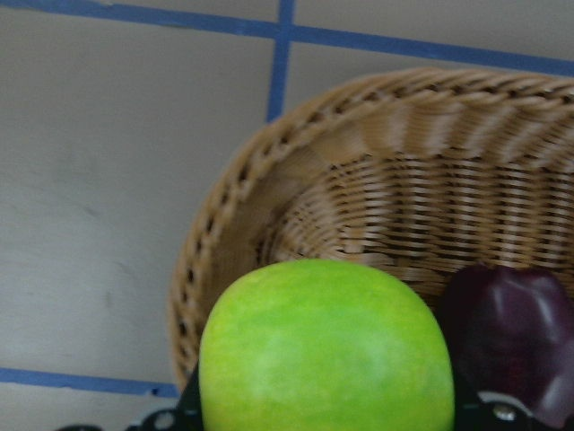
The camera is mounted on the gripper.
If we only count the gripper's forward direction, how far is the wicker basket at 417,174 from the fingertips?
10.9 centimeters
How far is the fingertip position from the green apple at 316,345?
3.0 centimeters
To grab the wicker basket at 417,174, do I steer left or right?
Right
